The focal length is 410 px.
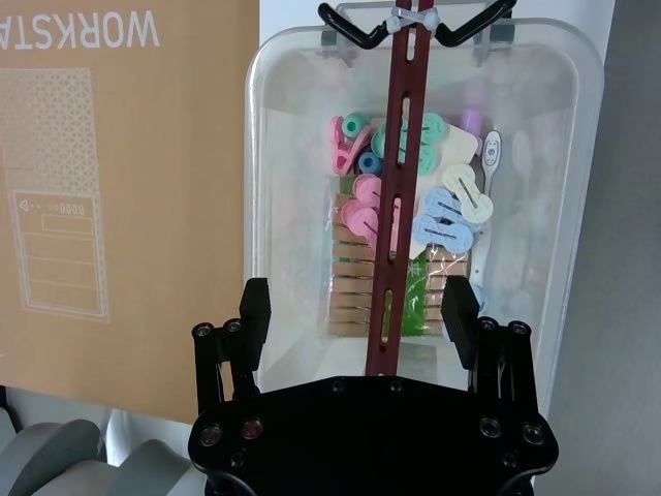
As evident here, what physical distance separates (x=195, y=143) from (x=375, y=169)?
231mm

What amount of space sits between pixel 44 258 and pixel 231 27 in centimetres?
39.8

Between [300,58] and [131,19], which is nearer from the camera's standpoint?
[300,58]

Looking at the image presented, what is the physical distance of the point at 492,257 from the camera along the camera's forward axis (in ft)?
1.24

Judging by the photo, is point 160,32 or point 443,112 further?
point 160,32

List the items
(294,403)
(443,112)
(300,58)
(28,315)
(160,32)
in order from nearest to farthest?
(294,403) < (300,58) < (443,112) < (160,32) < (28,315)

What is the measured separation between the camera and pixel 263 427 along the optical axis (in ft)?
0.37

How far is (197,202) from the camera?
18.90 inches

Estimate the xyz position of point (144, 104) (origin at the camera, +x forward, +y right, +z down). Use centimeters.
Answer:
(47.2, -21.6, -16.9)

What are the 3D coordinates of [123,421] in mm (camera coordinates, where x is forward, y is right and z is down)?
(736, -375, 316)

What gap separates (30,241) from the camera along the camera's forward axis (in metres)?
0.55

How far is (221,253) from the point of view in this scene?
19.13 inches

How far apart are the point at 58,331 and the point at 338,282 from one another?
44.0 cm

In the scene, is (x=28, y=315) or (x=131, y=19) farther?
(x=28, y=315)

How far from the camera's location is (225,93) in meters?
0.45

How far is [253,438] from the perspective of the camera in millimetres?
109

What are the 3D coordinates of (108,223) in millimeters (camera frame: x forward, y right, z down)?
(515, -280, -32)

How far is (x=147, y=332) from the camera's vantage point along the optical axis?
1.743 feet

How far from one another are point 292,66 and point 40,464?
656mm

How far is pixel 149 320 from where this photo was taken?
52.7 centimetres

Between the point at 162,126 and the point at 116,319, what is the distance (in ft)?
0.86

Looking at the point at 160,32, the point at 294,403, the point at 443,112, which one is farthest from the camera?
the point at 160,32

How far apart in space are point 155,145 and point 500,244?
0.40m
